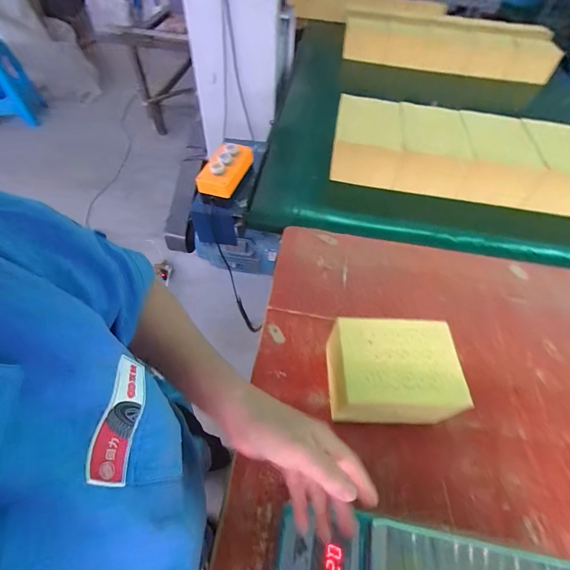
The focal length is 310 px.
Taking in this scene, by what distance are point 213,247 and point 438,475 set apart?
1072mm

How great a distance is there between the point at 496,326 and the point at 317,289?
34.4 cm

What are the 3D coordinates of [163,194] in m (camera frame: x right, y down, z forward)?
(-0.662, -0.491, 1.700)

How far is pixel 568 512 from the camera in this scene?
1.380ft

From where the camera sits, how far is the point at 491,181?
2.493 feet

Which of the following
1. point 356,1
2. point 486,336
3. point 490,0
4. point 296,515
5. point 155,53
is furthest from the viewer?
point 155,53

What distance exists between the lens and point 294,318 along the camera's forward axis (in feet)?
1.86

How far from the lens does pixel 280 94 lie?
3.427ft

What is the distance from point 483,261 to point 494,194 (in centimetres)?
20.5

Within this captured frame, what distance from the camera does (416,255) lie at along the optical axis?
26.57 inches

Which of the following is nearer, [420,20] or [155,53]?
[420,20]

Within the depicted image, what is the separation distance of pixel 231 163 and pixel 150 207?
1.24m

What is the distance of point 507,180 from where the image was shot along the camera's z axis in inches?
29.58

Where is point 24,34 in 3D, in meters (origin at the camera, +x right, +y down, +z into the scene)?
(-1.501, -1.443, 1.796)

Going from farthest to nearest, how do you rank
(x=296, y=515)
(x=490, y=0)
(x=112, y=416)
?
(x=490, y=0), (x=296, y=515), (x=112, y=416)

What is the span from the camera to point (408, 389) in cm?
39.5

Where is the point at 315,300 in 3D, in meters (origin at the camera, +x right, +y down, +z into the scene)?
(0.057, 0.029, 0.586)

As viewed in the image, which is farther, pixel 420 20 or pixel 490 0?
pixel 490 0

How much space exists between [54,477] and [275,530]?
336 millimetres

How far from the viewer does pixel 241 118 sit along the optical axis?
1.42 metres

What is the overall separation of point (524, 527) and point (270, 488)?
1.098 ft

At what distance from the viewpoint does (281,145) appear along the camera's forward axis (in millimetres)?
844
